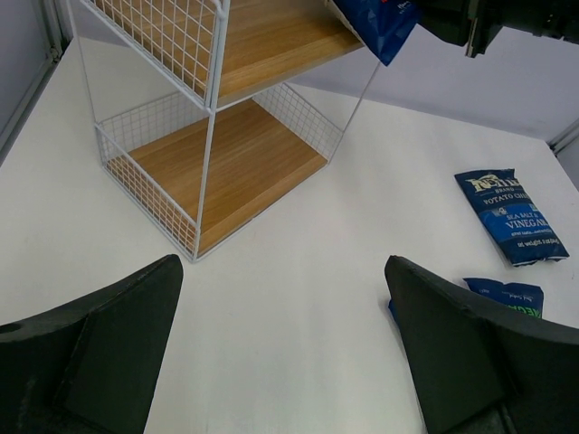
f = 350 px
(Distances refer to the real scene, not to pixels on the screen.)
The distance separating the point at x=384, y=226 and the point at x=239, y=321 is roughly 28.8 centimeters.
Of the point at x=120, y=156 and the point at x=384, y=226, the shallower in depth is the point at x=120, y=156.
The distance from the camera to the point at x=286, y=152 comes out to 59.3 centimeters.
